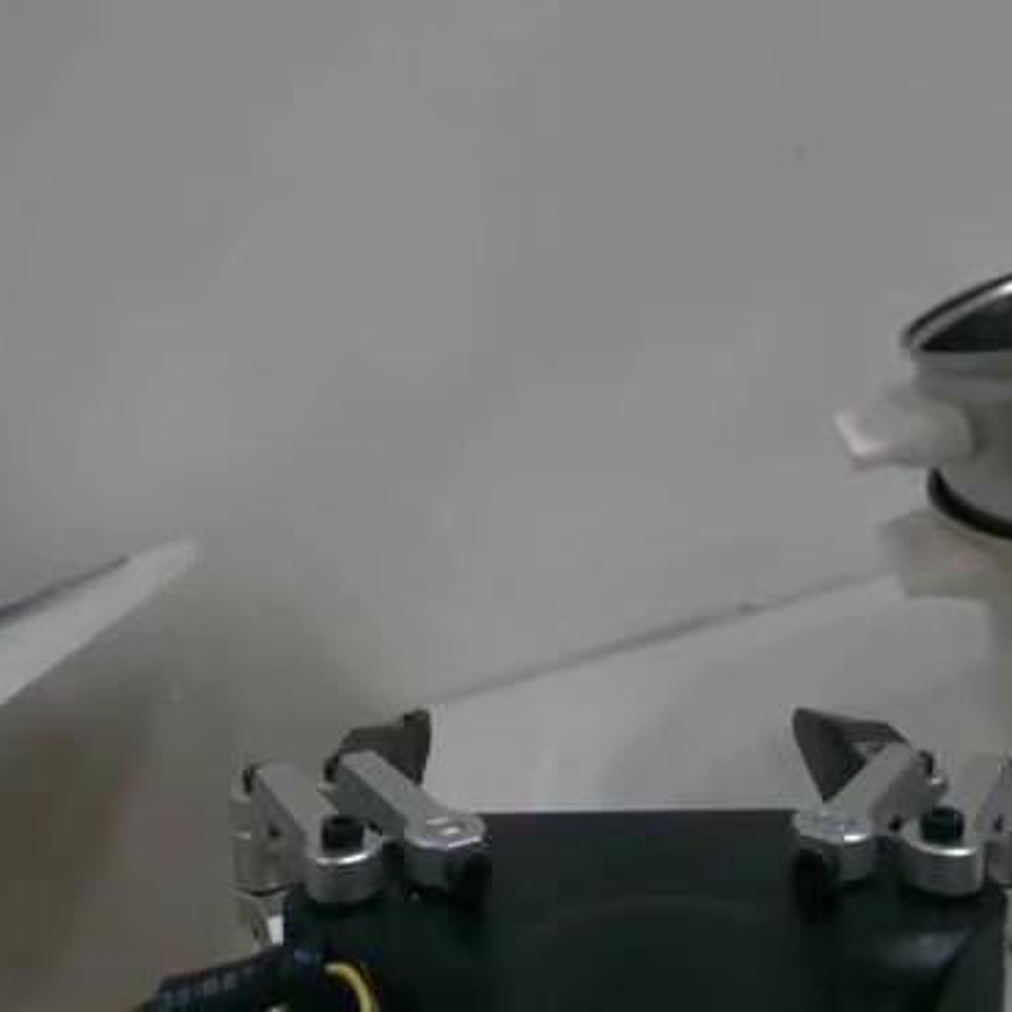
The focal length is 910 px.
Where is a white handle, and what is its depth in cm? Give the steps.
Position in the image: (908, 430)
Opposite edges: (840, 427), (969, 427)
Apparent size = 969 − 840 = 129 px
Real size ≈ 5.5 cm
Distance from the camera = focal length × real size ÷ apparent size = 910 × 5.5 ÷ 129 = 38.8 cm
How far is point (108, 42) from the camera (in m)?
0.650
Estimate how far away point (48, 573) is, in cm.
75.8
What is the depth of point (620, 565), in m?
0.728
